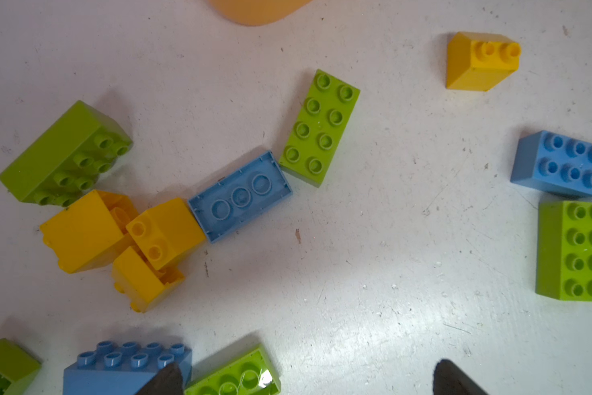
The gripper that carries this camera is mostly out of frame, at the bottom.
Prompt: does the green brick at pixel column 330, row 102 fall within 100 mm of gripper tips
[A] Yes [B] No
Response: B

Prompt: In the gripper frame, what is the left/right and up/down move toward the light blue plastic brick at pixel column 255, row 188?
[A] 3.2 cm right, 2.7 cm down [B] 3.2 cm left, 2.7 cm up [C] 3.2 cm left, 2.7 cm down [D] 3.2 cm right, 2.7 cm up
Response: B

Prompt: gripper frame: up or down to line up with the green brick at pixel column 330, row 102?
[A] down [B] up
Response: B

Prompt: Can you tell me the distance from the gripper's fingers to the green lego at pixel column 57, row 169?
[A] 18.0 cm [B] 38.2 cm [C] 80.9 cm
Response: A

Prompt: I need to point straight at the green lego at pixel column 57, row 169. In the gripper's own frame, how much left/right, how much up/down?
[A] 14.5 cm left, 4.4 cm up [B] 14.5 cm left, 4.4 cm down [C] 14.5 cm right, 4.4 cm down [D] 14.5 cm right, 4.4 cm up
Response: A

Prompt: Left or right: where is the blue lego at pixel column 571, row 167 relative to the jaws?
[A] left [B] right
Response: B

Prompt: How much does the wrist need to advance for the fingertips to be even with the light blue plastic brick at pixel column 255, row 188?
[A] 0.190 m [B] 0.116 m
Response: B

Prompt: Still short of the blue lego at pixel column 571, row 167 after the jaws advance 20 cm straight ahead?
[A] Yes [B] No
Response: B

